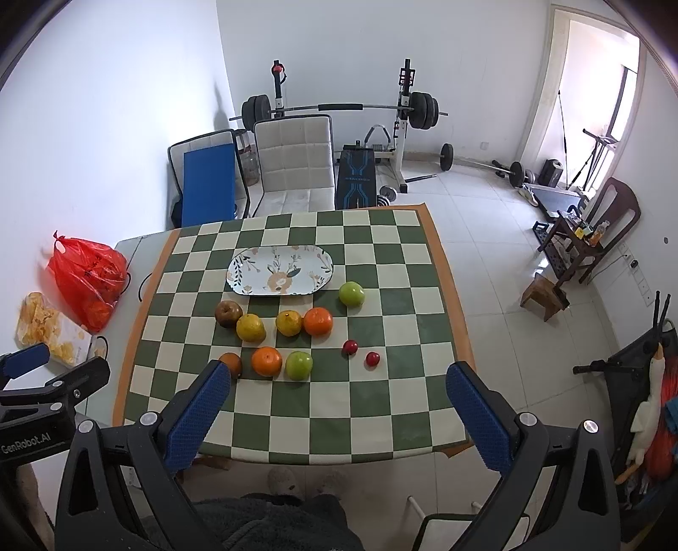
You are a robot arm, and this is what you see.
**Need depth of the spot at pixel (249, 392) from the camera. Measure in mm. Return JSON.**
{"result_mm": 488}

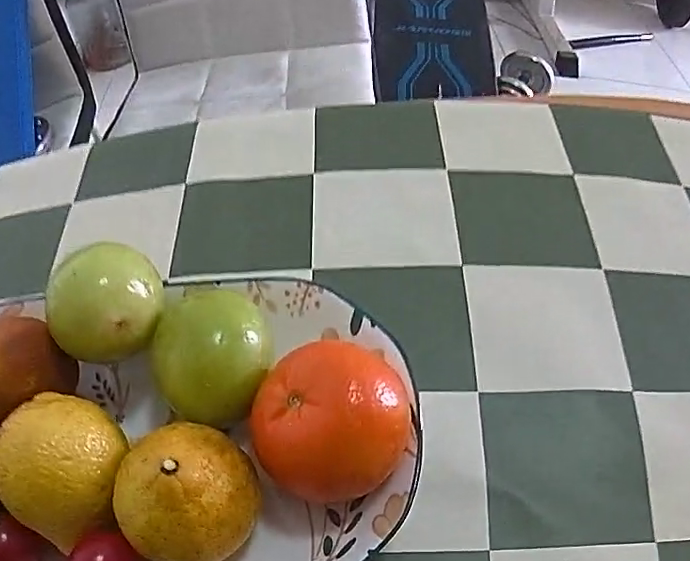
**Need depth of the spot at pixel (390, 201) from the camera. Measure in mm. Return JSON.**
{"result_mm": 354}

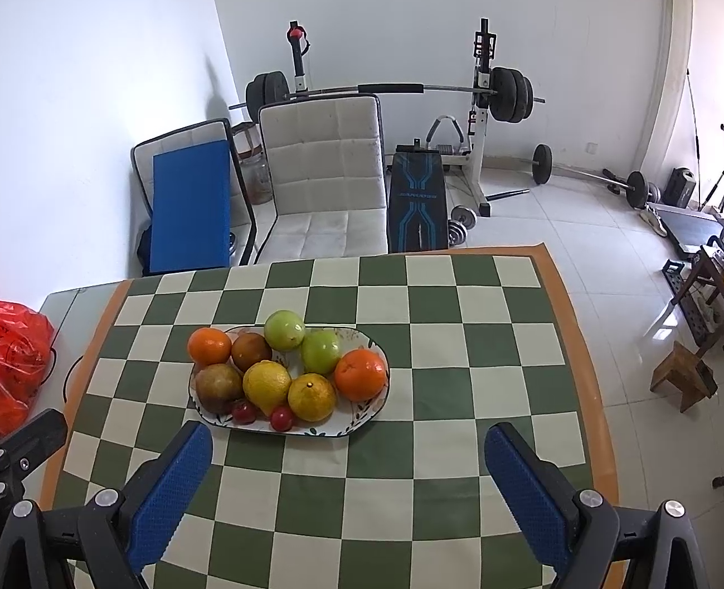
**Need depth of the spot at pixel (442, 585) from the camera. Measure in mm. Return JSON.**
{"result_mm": 263}

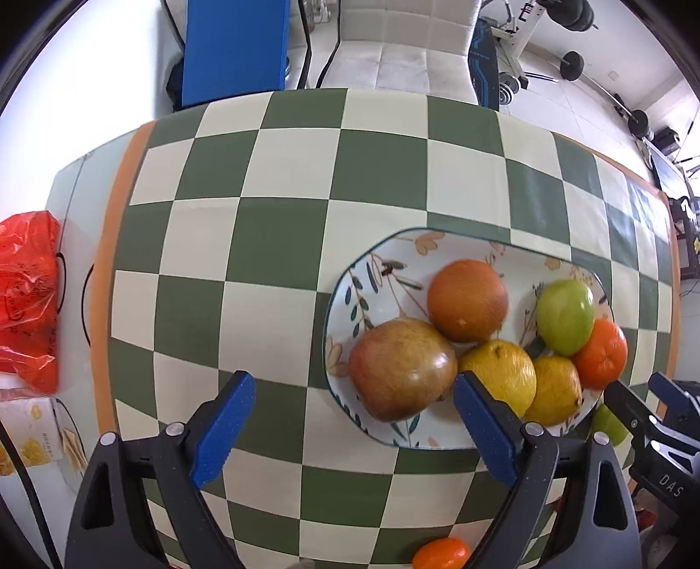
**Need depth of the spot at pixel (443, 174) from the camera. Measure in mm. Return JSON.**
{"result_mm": 204}

